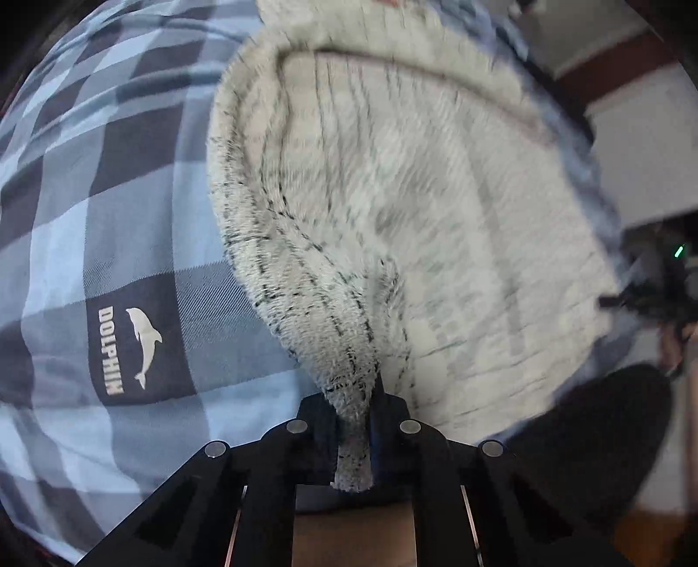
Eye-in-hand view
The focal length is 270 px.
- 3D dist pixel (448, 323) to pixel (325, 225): 9 cm.
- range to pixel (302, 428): 8 cm.
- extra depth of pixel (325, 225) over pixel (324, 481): 7 cm.
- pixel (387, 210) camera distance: 15 cm.
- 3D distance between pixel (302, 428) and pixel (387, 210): 12 cm.
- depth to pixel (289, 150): 14 cm.
